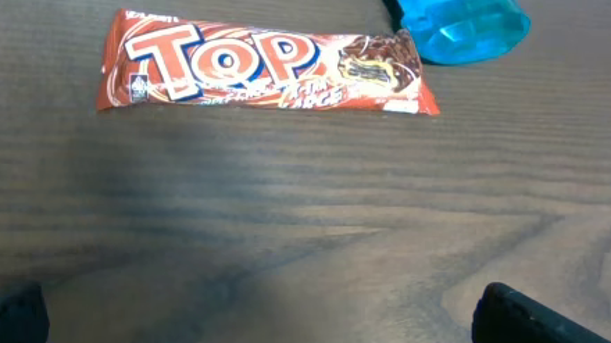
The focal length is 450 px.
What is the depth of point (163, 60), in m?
0.205
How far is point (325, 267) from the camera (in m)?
0.199
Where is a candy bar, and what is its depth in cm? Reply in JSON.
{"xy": [178, 61], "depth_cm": 20.7}
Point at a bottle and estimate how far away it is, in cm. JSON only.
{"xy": [465, 20], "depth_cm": 24.7}
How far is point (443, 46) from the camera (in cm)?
25.9
